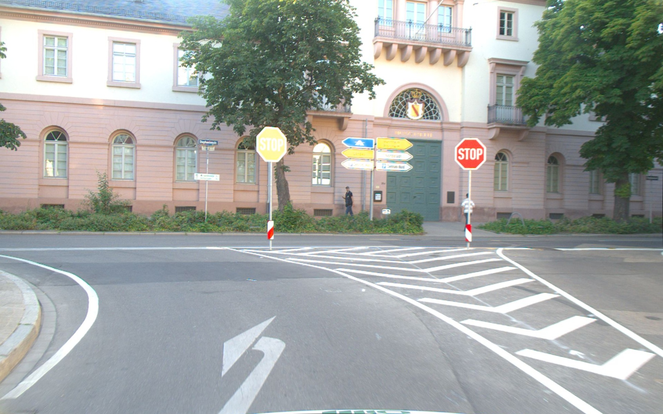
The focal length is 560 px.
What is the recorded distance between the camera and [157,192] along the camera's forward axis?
92.2 feet

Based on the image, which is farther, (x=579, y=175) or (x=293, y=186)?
(x=579, y=175)

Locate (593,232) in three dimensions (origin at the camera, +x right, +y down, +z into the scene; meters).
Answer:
(12.56, 1.35, 27.29)

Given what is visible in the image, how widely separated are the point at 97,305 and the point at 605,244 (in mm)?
18457

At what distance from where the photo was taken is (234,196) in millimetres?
29155

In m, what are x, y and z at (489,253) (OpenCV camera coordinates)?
(4.28, 1.32, 15.63)

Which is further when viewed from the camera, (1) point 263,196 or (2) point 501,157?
(2) point 501,157

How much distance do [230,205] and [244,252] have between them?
15.2 meters

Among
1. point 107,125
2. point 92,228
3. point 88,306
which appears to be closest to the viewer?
point 88,306

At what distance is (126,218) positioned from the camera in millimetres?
22395

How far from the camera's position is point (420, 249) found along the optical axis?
623 inches

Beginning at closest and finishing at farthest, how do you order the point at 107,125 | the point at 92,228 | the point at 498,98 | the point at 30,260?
the point at 30,260 → the point at 92,228 → the point at 107,125 → the point at 498,98

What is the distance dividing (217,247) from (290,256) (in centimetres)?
257

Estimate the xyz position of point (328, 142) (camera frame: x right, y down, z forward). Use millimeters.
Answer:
(-440, -3151, 30263)

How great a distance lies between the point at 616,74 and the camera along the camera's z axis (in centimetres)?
2596

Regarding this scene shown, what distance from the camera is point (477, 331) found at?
6.44 m

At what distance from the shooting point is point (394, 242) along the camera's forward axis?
18287 millimetres

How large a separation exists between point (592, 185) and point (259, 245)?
2722cm

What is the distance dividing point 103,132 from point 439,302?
23.7 meters

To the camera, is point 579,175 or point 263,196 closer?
point 263,196

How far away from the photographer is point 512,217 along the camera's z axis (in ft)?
91.5

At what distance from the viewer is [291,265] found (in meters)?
11.8

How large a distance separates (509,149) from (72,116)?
23888mm
